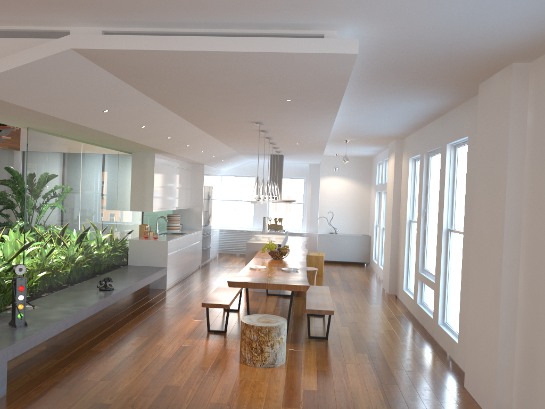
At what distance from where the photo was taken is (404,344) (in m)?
5.43

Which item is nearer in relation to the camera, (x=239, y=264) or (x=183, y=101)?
(x=183, y=101)

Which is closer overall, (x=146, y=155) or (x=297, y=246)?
(x=146, y=155)

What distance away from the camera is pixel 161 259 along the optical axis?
7913mm

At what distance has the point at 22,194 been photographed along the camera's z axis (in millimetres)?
7469

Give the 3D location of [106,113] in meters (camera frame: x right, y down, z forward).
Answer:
(-1.60, -0.88, 4.54)

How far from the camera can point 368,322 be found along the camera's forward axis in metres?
6.30

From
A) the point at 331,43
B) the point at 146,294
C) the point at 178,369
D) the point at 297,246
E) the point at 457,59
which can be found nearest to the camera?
the point at 331,43

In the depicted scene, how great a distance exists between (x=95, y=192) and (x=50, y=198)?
1.17 m

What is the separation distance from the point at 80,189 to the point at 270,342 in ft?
11.1

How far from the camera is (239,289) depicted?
6.25 m

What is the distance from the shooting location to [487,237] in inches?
152

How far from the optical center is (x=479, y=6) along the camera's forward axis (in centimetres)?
252

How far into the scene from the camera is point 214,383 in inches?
161

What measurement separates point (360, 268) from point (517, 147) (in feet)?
26.2

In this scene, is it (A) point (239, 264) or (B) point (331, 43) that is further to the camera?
(A) point (239, 264)

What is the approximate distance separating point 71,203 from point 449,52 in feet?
15.6

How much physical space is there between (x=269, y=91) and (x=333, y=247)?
8.22 metres

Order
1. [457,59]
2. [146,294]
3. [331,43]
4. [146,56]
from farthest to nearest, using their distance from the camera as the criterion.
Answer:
[146,294] > [457,59] > [146,56] > [331,43]

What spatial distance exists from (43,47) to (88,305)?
3.03 metres

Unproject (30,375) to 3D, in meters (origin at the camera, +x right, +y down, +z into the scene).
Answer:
(-2.10, 1.49, 4.10)

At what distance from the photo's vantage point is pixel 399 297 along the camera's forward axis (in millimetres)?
7929

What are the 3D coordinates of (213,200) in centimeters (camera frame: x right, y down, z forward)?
(-144, -10, 1154)
